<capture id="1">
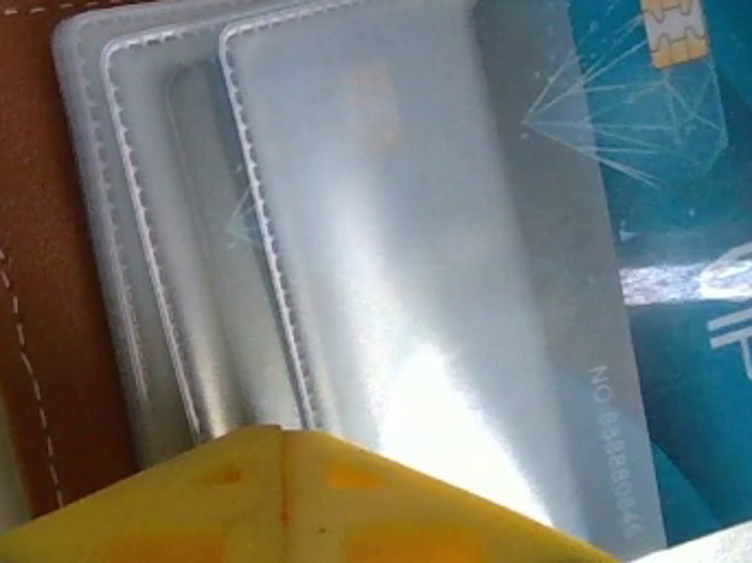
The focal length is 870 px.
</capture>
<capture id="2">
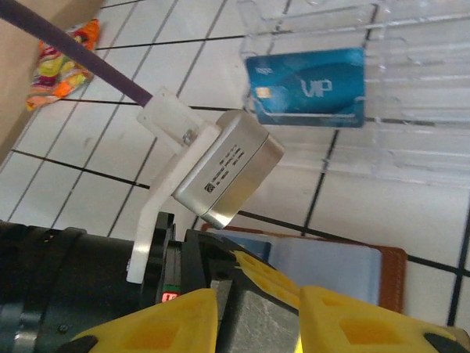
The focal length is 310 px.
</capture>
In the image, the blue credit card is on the right.
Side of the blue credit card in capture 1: right.
